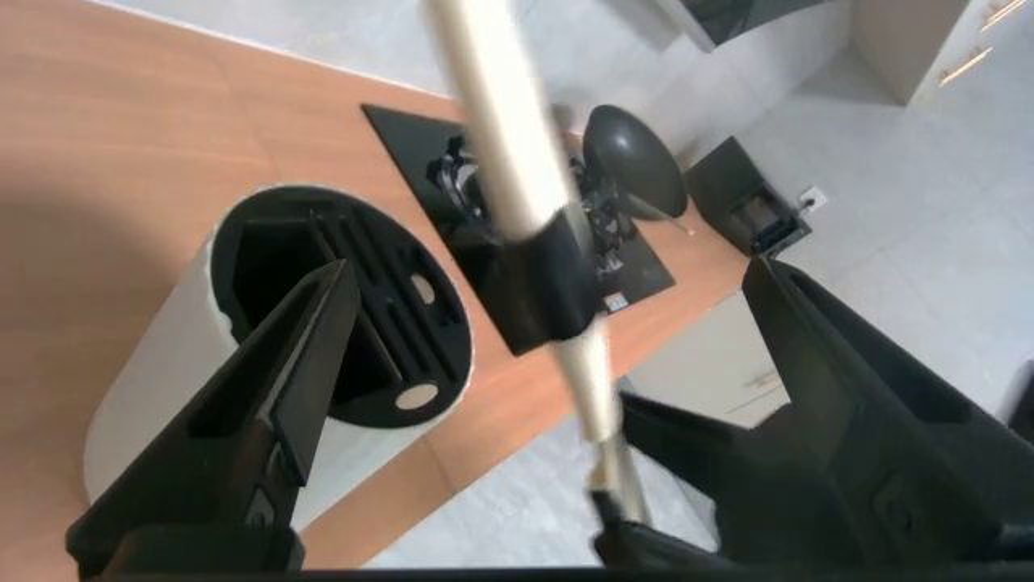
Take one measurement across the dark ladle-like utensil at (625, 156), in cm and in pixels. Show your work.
Real size ≈ 28.7 cm
Endpoints: (591, 115), (675, 215)
Size in pixels = sqrt((675 - 591)^2 + (215 - 115)^2) = 131 px
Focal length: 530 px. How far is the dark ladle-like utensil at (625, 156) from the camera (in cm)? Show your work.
Distance = focal length * real size / size in pixels = 530 * 28.7 / 131 = 116.1 cm
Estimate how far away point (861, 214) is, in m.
1.852
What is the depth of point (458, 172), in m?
0.704
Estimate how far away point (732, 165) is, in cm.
172.1
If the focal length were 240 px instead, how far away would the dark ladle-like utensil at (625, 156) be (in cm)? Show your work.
Distance = focal length * real size / size in pixels = 240 * 28.7 / 131 = 52.6 cm
